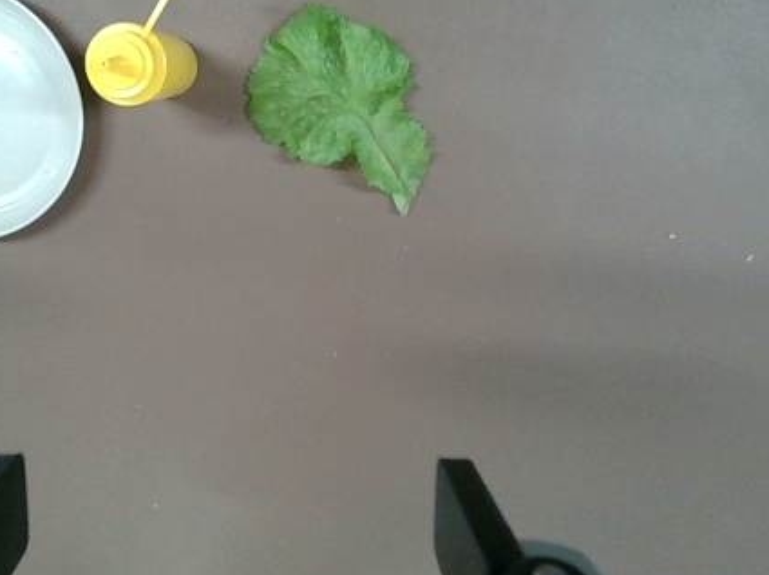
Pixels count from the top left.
[request] Find the yellow squeeze bottle in the image. Is the green lettuce leaf to the right or left of it?
[reply] Right
[request] The green lettuce leaf wider than 200 millimeters? Return a boolean.
[reply] False
